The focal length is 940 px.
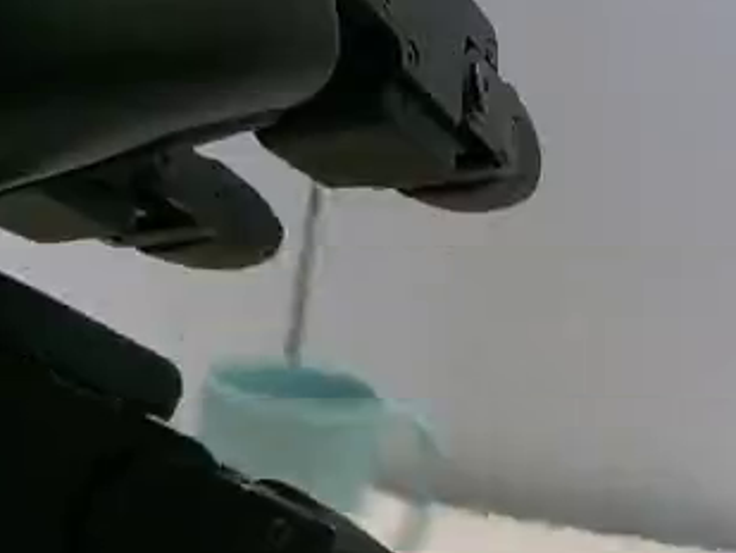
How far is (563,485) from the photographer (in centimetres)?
56.5

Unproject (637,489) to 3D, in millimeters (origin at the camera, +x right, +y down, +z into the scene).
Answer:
(162, 130, 564)

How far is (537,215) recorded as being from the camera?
1.772ft

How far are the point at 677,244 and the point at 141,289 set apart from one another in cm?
30.7

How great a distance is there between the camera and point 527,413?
0.56 meters

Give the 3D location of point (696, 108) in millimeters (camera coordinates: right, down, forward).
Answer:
(179, -91, 520)

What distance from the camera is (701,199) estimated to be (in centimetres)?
52.8

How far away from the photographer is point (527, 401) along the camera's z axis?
56.1 centimetres

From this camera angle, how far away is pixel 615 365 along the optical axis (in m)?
0.55

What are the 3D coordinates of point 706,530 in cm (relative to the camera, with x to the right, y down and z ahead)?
(20.3, 15.4, 56.1)

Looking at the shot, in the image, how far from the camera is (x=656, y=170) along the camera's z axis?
52.9 centimetres

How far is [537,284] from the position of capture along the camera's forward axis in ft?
1.80

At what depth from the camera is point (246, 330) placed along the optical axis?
544 mm

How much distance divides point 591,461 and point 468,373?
9.2cm
